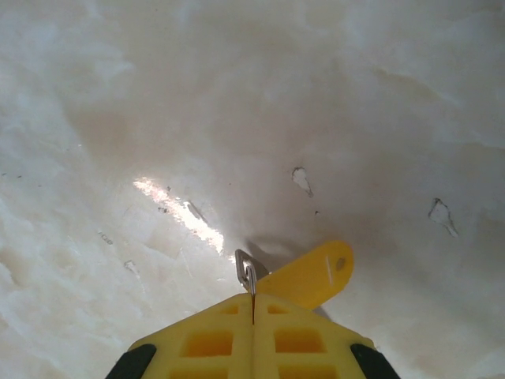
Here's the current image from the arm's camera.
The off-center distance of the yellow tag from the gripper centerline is 2.0cm to the right.
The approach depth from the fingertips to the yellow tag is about 2.0cm.
